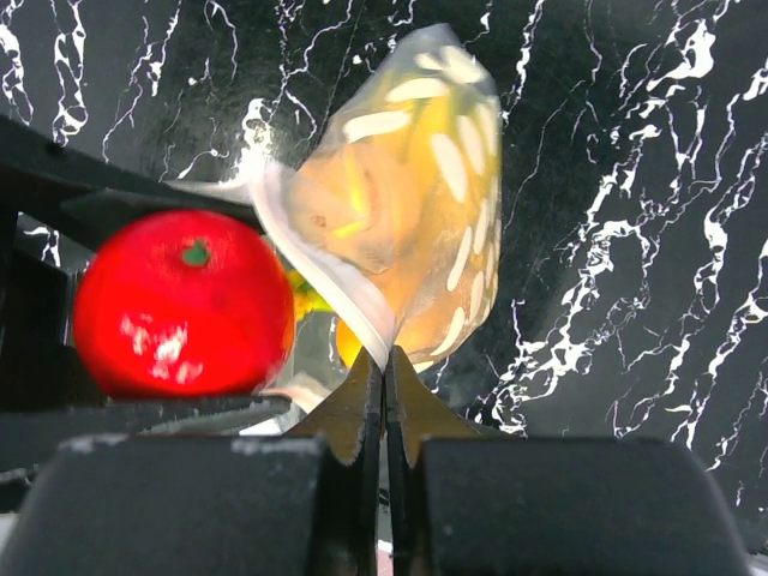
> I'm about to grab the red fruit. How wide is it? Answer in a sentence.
Side to side, the width of the red fruit is about 0.071 m.
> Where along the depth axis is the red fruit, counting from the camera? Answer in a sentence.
In camera coordinates, the red fruit has a depth of 0.149 m.
